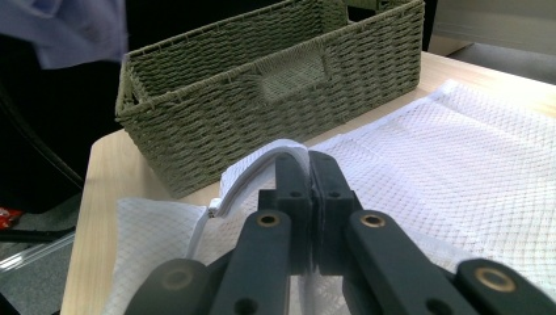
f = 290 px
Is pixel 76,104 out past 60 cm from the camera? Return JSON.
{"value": true}
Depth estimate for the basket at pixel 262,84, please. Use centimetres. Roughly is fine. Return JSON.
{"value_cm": 32}
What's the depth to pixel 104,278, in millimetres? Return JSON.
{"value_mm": 277}
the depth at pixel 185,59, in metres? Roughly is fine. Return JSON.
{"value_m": 0.51}
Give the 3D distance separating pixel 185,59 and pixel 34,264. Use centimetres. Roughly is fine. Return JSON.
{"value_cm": 131}
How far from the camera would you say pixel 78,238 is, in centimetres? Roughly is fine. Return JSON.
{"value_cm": 33}
